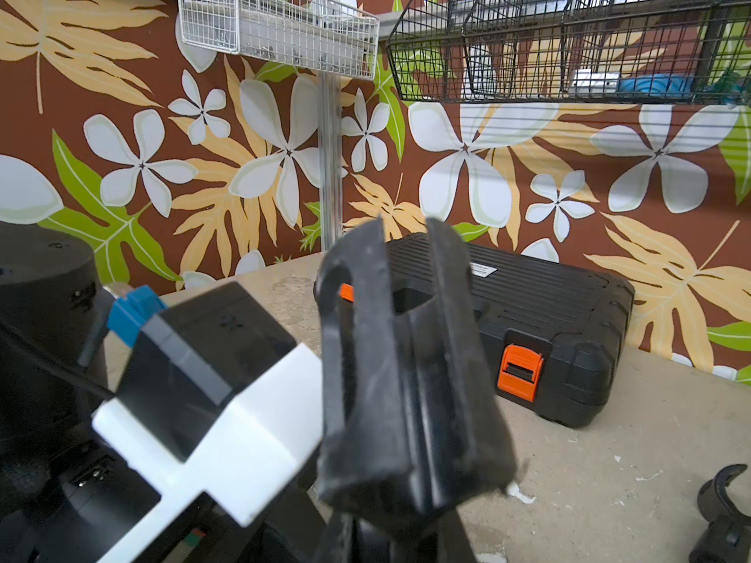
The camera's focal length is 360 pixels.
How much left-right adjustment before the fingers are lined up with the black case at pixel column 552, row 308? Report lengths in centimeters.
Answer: The side offset from the fingertips to the black case at pixel column 552, row 308 works out to 18 cm to the right.
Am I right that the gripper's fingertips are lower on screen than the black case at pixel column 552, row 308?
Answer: Yes.
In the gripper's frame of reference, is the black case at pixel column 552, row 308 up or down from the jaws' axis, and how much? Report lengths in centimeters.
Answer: In the gripper frame, the vertical correction needed to align with the black case at pixel column 552, row 308 is 8 cm down.
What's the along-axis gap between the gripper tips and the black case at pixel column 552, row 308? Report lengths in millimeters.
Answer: For the fingertips to be even with the black case at pixel column 552, row 308, the arm must advance 298 mm.
